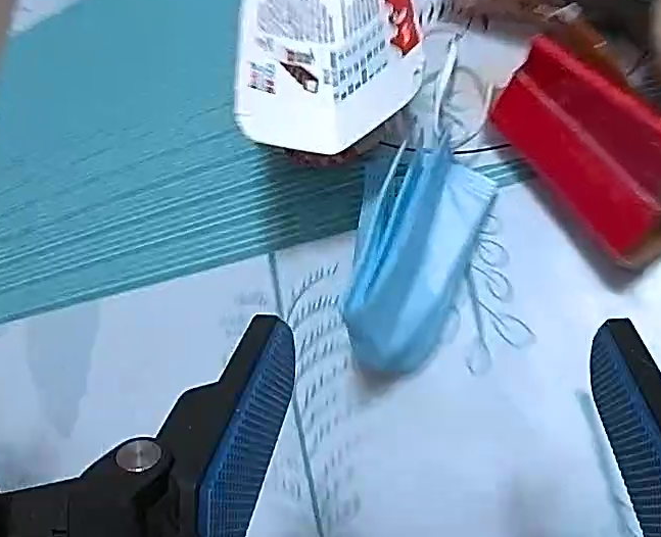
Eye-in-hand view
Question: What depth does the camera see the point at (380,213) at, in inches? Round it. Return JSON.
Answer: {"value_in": 9}

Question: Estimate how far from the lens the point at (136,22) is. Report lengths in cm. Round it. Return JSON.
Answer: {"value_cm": 38}

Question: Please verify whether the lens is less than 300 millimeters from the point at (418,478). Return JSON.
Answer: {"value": true}

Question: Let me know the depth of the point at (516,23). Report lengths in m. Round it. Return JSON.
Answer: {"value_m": 0.27}

